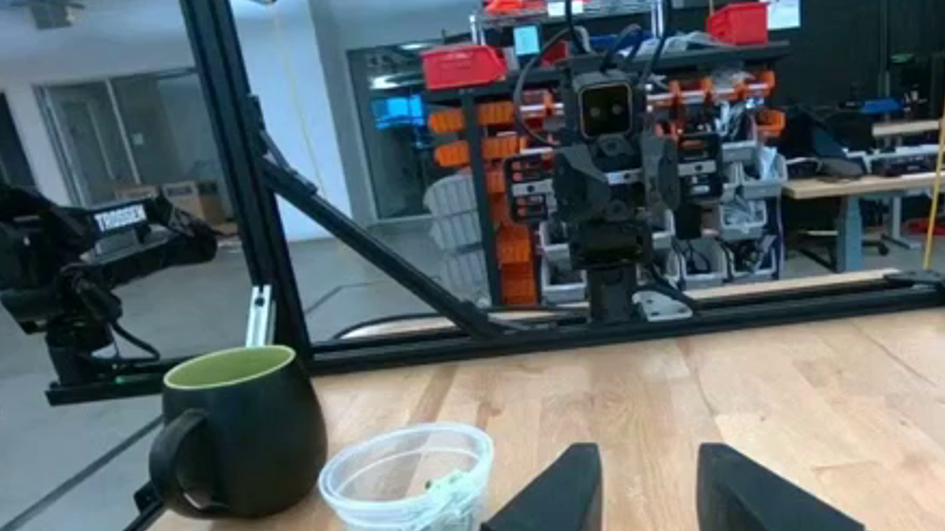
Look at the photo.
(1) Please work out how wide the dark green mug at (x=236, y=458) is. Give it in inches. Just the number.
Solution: 4.1
